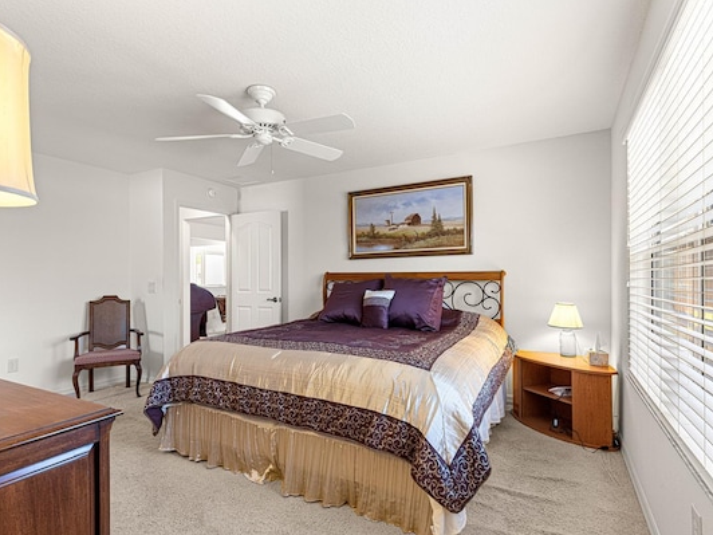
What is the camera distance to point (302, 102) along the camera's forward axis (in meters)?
2.90

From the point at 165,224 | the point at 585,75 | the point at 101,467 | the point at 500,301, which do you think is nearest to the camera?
the point at 101,467

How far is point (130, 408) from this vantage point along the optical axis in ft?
12.3

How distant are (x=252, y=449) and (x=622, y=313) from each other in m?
2.73

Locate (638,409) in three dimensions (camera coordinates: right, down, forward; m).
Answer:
(1.58, 0.80, 2.29)

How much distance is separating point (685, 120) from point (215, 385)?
2.69m

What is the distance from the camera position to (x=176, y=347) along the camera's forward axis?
4786 mm

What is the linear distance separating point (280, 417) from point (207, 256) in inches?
320

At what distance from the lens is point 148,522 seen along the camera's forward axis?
2012 mm

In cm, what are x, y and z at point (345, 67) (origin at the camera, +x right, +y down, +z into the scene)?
(-7, -120, 246)

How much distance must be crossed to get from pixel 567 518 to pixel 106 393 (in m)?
4.29

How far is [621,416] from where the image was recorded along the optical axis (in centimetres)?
297

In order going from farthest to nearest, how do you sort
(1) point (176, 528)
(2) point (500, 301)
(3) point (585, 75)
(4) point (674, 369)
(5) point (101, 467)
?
(2) point (500, 301) → (3) point (585, 75) → (1) point (176, 528) → (4) point (674, 369) → (5) point (101, 467)

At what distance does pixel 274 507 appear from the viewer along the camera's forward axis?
2.15m

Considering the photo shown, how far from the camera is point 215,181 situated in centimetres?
527

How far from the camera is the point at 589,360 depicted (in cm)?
311

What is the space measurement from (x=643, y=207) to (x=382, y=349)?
5.44 feet

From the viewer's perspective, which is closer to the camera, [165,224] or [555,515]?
[555,515]

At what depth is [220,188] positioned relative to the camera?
5.36 m

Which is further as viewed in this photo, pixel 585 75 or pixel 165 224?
pixel 165 224

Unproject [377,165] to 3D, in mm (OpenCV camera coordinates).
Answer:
(231, -1140, 4576)

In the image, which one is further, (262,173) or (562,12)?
(262,173)

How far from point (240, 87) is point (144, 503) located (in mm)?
2539
